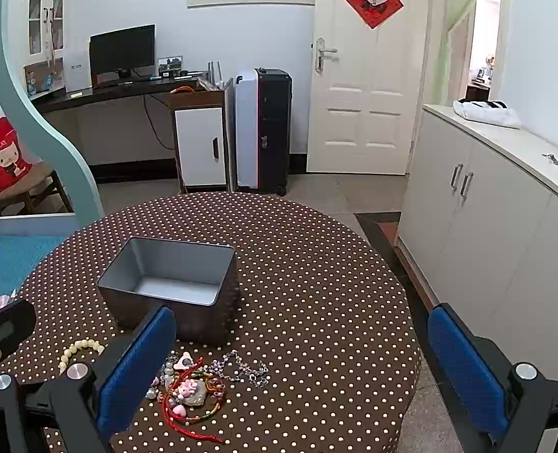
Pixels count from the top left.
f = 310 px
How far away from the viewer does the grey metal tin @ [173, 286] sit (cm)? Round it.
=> Somewhere near 40 cm.
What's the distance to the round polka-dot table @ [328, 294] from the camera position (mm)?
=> I'd estimate 391 mm.
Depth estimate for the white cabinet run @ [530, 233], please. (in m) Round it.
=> The white cabinet run @ [530, 233] sits about 0.66 m away.
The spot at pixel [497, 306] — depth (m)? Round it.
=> Maybe 0.80 m.
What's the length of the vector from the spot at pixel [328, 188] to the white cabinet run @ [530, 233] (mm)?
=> It comes to 1614 mm.
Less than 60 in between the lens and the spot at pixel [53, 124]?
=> no
